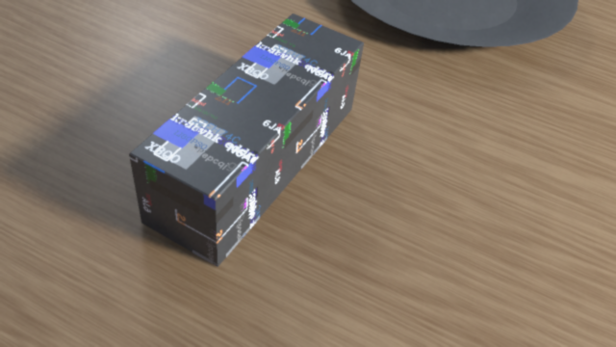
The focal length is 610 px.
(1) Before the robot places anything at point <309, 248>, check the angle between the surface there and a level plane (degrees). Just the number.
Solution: 0
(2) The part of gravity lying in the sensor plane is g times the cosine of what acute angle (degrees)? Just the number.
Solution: 47
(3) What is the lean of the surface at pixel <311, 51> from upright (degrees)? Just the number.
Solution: 90
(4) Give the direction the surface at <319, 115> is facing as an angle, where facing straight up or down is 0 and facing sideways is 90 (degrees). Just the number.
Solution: 90
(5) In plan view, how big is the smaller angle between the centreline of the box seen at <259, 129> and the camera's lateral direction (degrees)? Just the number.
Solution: 60
